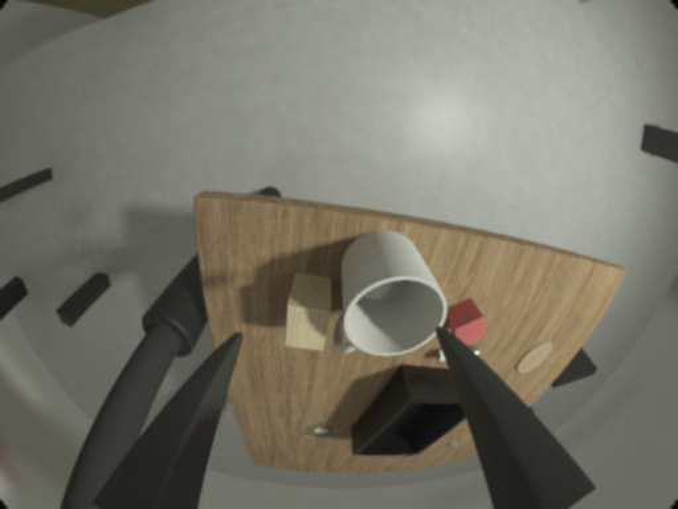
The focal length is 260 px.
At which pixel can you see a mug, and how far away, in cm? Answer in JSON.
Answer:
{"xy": [387, 305], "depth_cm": 27.8}

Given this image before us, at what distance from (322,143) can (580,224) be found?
143.7 centimetres

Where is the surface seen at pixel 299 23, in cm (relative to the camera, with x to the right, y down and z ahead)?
(-13.6, -80.4, 64.3)

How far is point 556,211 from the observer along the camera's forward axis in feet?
3.18

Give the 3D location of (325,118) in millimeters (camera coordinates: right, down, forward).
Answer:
(-48, -471, 816)

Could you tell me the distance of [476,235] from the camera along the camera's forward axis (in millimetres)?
261

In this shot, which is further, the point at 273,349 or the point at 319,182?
the point at 319,182

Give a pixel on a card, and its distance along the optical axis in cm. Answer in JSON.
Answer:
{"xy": [319, 430], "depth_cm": 45.4}

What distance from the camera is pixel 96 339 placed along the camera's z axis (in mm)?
1387

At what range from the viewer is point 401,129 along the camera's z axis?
834 mm

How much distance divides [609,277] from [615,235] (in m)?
1.54

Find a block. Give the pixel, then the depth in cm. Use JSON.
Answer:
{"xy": [309, 312], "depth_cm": 22.8}

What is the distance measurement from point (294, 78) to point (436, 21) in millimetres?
575

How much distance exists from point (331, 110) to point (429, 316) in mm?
809

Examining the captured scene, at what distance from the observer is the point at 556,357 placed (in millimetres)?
391

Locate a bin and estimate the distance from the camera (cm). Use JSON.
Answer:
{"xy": [415, 419], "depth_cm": 44.1}

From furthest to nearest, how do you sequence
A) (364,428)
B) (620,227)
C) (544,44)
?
1. (620,227)
2. (544,44)
3. (364,428)

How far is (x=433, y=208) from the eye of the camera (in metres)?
0.97

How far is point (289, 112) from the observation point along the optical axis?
0.80m

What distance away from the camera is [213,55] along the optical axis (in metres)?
0.67

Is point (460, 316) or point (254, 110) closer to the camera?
point (460, 316)

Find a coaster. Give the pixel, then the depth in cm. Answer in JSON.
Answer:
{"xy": [534, 357], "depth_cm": 37.1}
